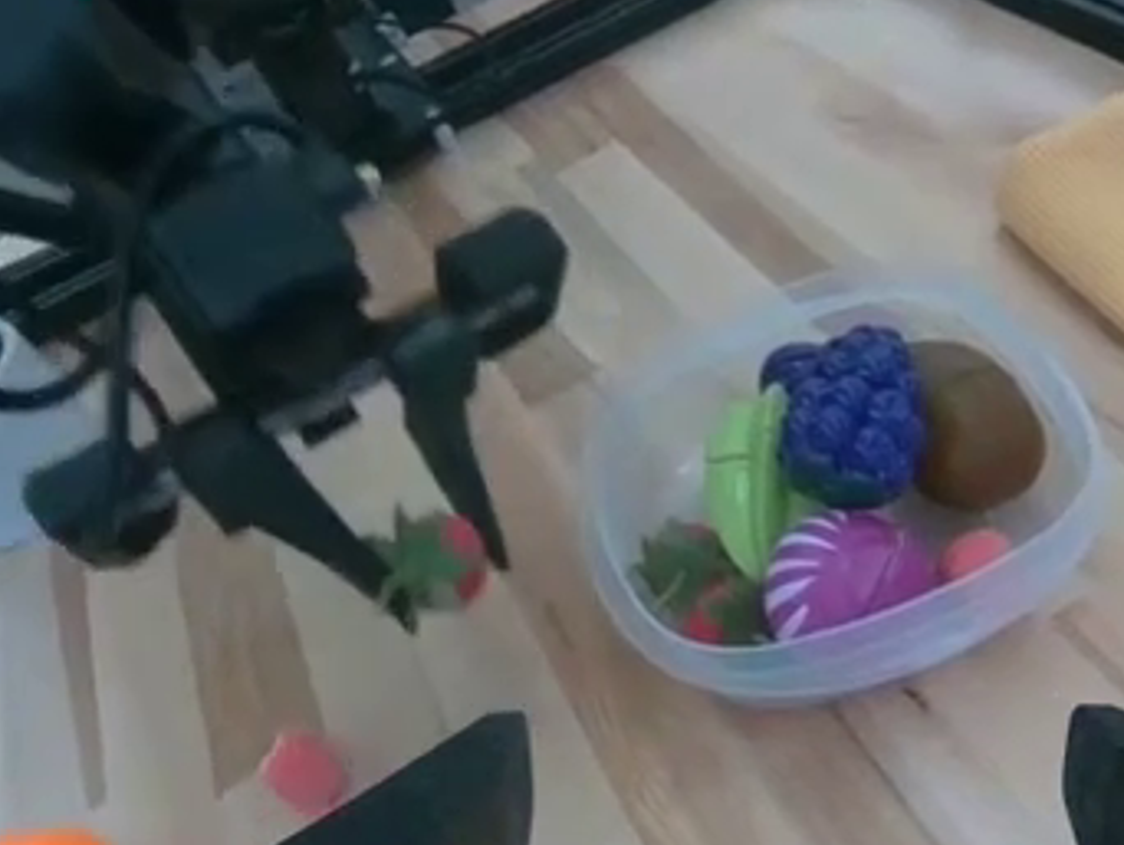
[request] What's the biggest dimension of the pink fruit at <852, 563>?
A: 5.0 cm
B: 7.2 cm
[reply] A
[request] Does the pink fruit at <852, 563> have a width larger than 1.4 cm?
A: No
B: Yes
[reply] B
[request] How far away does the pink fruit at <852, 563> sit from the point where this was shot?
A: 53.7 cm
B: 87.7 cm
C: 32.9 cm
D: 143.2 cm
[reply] C
